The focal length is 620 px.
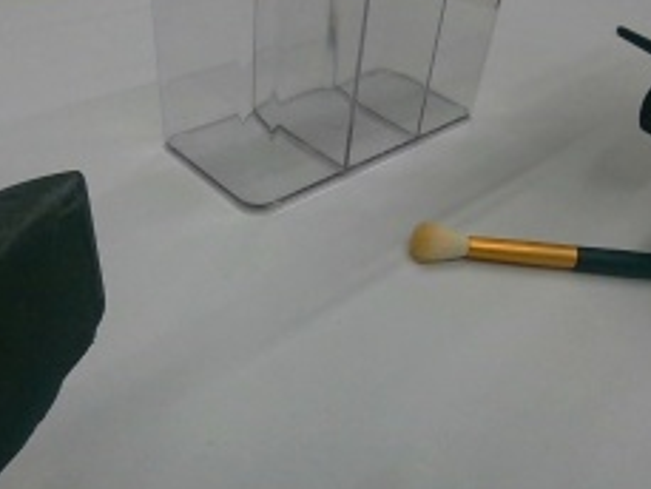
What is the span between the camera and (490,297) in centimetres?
18.6

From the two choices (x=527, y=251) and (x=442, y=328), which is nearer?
(x=442, y=328)

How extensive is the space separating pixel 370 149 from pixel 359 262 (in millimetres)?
57

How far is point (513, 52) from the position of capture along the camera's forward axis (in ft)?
1.13

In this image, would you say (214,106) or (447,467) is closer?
(447,467)

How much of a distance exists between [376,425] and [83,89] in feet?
0.65

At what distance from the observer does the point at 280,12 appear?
0.17m

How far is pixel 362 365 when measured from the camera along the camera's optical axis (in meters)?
0.16

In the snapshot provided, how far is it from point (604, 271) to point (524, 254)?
27 mm

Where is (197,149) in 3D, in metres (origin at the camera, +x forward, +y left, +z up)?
(0.218, 0.045, 0.034)

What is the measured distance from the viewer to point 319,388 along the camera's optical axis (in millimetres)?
156

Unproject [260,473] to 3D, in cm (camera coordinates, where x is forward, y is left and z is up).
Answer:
(13.7, 1.4, -5.0)

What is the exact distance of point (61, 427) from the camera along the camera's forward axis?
0.467 feet

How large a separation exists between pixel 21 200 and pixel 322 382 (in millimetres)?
97

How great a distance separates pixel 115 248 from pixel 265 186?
0.05 meters

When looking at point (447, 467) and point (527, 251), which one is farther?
point (527, 251)

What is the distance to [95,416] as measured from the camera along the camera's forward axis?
0.14m

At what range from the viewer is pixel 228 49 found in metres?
0.18

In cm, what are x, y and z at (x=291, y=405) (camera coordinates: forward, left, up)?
(15.1, 0.8, -3.9)

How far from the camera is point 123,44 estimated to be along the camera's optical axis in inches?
12.08

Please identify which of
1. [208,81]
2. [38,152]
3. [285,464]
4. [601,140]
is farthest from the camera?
[601,140]

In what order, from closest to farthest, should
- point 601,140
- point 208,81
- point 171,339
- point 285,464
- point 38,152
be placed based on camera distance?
point 285,464 < point 171,339 < point 208,81 < point 38,152 < point 601,140

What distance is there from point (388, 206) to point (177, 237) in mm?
73
